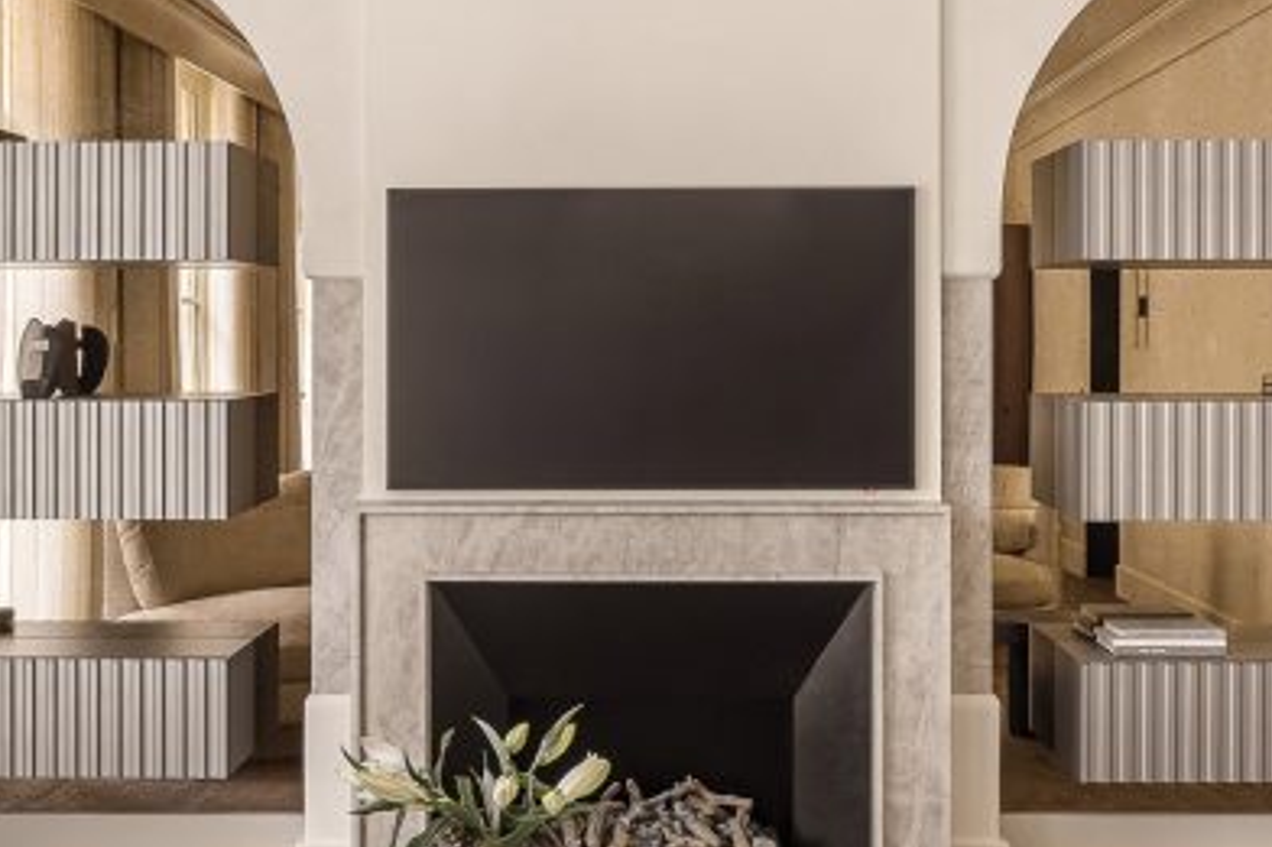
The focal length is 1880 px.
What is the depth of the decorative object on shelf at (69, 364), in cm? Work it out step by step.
Endpoints: (16, 359), (110, 359)
True size ≈ 23.6 cm
Apparent size = 110 − 16 = 94 px
Depth = focal length × true size / apparent size = 1880 × 23.6 / 94 = 472.0 cm
